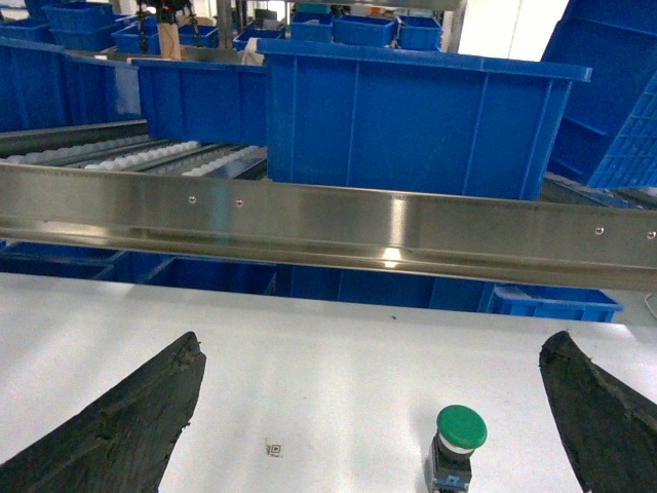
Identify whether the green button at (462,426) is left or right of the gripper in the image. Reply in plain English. In this image, the green button at (462,426) sits on the gripper's right.
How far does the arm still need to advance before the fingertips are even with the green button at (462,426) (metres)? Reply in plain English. Looking down the gripper's axis, the fingertips are behind the green button at (462,426) by 0.131 m.
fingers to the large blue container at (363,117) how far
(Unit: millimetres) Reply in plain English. The large blue container at (363,117) sits 391 mm from the gripper's fingertips.
